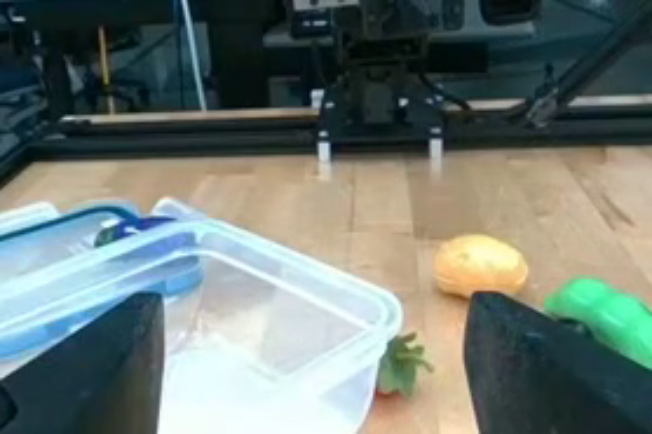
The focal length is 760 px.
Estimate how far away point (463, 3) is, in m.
0.546
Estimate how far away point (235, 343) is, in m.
0.437
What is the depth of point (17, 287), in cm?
43.3
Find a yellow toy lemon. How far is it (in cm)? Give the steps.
Location: (481, 263)
Edge pixels: (435, 266), (526, 266)
Span in pixels = 526 − 435 = 91 px
True span ≈ 5.3 cm
Depth = focal length × true span ÷ span in pixels = 760 × 5.3 ÷ 91 = 44.3 cm
